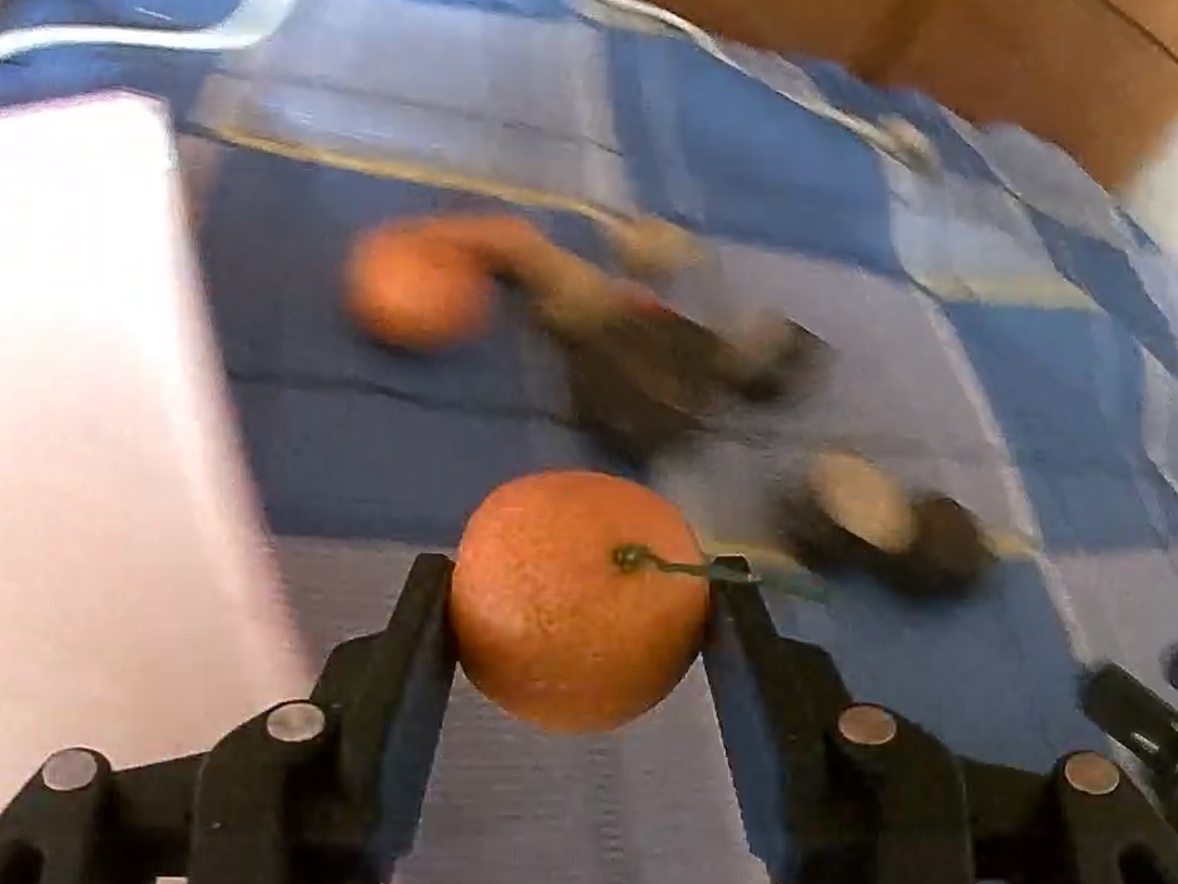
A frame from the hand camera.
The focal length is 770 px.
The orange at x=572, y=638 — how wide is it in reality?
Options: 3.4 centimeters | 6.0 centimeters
3.4 centimeters
